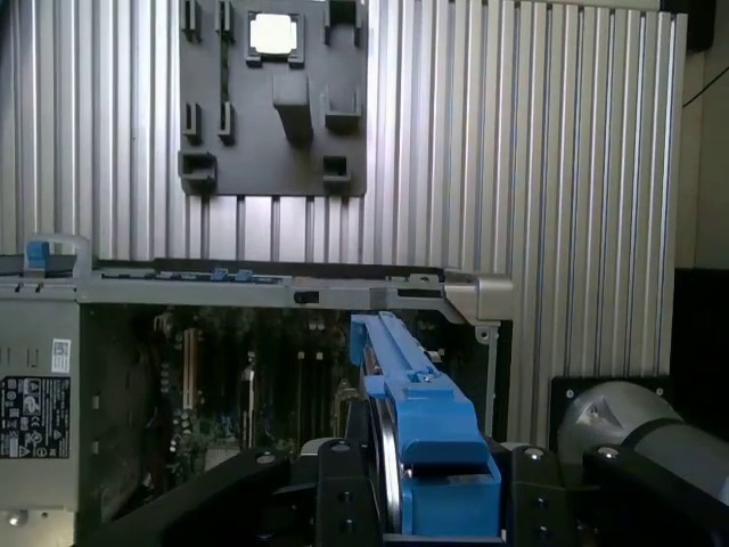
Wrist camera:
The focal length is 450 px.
Work out which of the surface at [501, 26] and the surface at [710, 467] is closer to the camera.
A: the surface at [501, 26]
B: the surface at [710, 467]
-> B
Distance of the surface at [157, 226] from camera < 20 centimeters?
A: No
B: Yes
-> A
Can you tell how far the surface at [163, 129] is from the camera?
A: 75.6 centimeters
B: 49.7 centimeters
-> B
What's the depth to the surface at [187, 419]?
A: 170.2 centimeters
B: 91.3 centimeters
C: 317.6 centimeters
D: 48.9 centimeters
-> D
What is the true 3D distance from the surface at [501, 26] to the surface at [163, 129]?
A: 88.4 centimeters
B: 41.3 centimeters
-> B
What's the 3D distance the surface at [524, 108] to the surface at [187, 419]?
A: 53.1 centimeters
B: 31.1 centimeters
-> A
